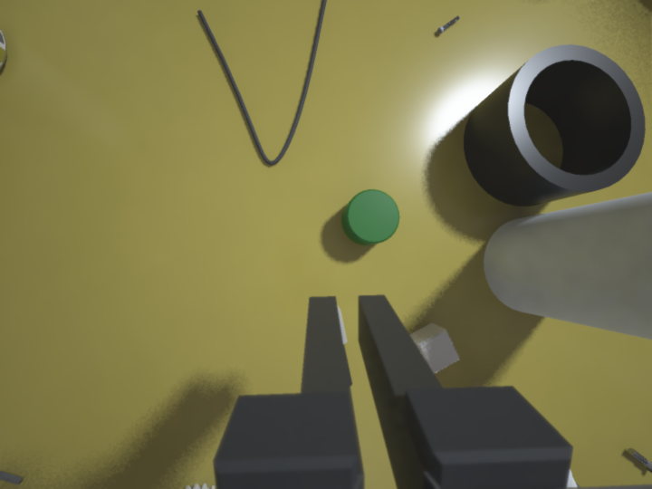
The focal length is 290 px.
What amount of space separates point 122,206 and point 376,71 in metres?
0.210

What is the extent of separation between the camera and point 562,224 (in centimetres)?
16.4

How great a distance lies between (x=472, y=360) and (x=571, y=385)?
84mm

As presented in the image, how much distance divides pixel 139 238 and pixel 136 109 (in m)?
0.091

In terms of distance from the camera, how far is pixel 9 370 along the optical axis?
0.181 meters

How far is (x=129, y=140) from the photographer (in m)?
0.198

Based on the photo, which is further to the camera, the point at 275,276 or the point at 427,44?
the point at 427,44

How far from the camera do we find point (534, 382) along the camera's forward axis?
0.714 feet

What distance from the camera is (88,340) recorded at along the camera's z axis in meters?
0.187

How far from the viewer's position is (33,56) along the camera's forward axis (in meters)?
0.195

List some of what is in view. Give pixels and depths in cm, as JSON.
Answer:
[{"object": "cylinder", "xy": [370, 217], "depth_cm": 19.0}, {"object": "bolt", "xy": [447, 24], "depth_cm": 22.6}, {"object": "cube", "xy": [436, 347], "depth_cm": 18.9}, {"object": "mug", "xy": [579, 264], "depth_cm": 14.6}]

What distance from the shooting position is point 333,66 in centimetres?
21.7

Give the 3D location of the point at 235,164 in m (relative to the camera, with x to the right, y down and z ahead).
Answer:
(-0.065, -0.058, 0.205)

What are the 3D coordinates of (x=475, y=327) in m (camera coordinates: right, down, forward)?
(0.113, 0.063, 0.216)

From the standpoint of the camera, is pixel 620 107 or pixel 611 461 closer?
pixel 620 107

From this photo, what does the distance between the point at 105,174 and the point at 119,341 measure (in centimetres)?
11.3

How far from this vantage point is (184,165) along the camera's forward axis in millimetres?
201
